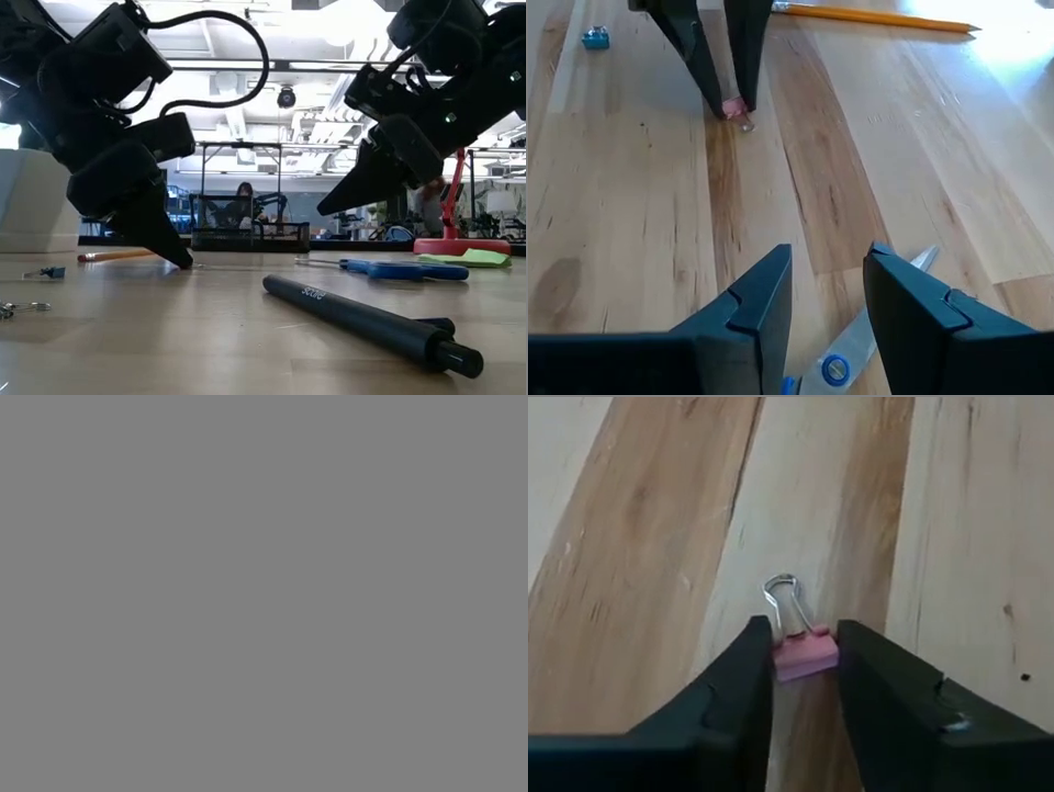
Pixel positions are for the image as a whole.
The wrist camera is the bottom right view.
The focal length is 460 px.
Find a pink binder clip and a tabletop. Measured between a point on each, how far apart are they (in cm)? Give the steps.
Pink binder clip: pixel (804, 652), depth ≈ 10.7 cm
Tabletop: pixel (599, 518), depth ≈ 12.0 cm
Offset across the image ≈ 6.2 cm
Depth offset = 12.0 - 10.7 = 1.3 cm
Total distance = √(offset across the image² + depth offset²) = √(6.2² + 1.3²) = 6.3 cm
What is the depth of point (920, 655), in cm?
11.1
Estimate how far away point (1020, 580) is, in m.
0.12
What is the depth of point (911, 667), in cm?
7.9
